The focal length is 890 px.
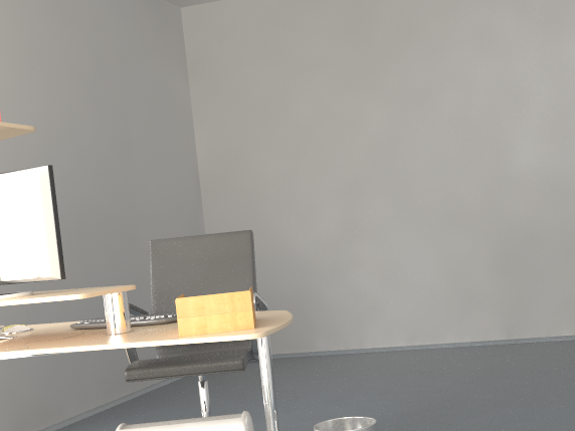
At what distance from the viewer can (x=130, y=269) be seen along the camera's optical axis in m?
6.37

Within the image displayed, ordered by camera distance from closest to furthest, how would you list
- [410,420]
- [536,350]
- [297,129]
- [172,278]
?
[172,278] < [410,420] < [536,350] < [297,129]

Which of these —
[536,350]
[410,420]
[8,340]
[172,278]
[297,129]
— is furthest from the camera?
[297,129]

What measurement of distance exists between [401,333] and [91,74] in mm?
3039

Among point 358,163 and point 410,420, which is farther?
point 358,163

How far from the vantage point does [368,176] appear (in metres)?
7.12

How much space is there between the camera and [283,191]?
7364 millimetres

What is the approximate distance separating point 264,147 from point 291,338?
5.22ft

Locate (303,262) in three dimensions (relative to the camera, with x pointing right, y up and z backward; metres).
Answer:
(0.13, -0.39, -7.32)

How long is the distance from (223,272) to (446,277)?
3232 millimetres

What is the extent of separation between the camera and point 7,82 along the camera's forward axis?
532 cm

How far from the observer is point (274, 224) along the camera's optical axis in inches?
291

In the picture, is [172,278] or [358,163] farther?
[358,163]

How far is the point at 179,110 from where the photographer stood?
24.3ft

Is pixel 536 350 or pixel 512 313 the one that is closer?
pixel 536 350

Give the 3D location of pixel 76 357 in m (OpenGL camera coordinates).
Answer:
(-1.31, -0.89, -5.63)

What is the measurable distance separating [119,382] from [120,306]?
10.6 ft

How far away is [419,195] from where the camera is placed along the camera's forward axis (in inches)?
275

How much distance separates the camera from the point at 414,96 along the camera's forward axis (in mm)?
6994

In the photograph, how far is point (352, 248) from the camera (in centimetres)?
717

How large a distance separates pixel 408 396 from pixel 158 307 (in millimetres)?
1763

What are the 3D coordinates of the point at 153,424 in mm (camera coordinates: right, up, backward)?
(-437, -682, -2903)

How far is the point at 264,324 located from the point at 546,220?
438cm
